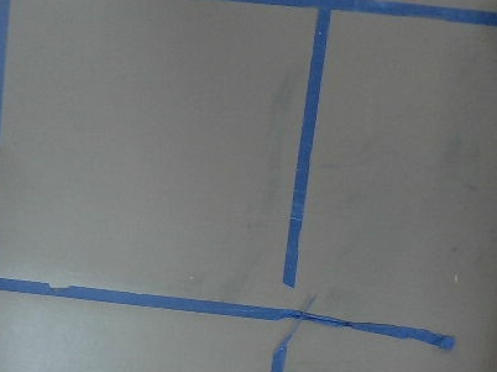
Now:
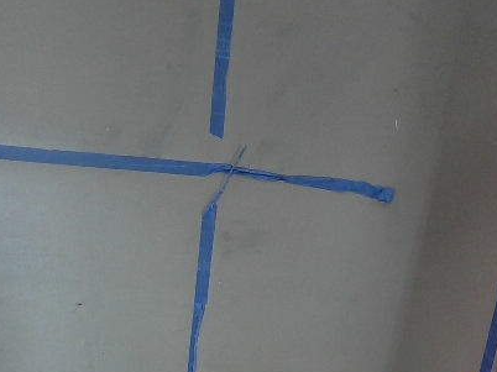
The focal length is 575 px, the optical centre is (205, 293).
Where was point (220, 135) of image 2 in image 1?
[292, 285]
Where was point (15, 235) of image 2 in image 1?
[101, 367]
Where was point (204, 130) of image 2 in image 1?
[278, 280]
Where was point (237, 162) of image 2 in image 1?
[307, 309]
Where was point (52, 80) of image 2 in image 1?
[145, 235]
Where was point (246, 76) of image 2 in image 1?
[317, 235]
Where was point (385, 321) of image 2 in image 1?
out of view
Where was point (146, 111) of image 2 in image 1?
[226, 263]
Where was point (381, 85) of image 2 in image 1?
[440, 245]
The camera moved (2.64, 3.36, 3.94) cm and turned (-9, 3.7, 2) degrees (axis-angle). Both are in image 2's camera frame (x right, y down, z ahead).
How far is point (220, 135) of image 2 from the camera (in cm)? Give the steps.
Match in image 1: (292, 285)
Lens distortion: small
With the camera's turn undone = (292, 285) rotated by (9, -3.7, -2) degrees = (253, 192)
Disparity in y = 192 − 135 = 57 px
Pixels from centre = 192 − 293 = -101 px
Depth = (focal length × move down − pixels from centre × move ahead) / disparity = (575 × 3.36 − (-101) × 3.94) / 57 = (1932 − (-397.94)) / 57 = 2329.94 / 57 = 40.9 cm
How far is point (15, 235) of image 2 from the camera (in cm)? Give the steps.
Match in image 1: (101, 367)
Lens distortion: small
With the camera's turn undone = (101, 367) rotated by (9, -3.7, -2) degrees = (64, 281)
Disparity in x = 64 − 15 = 49 px
Pixels from centre = 64 − 205 = -141 px
Depth = (focal length × move right − pixels from centre × move ahead) / disparity = (575 × 2.64 − (-141) × 3.94) / 49 = (1518 − (-555.54)) / 49 = 2073.54 / 49 = 42.3 cm
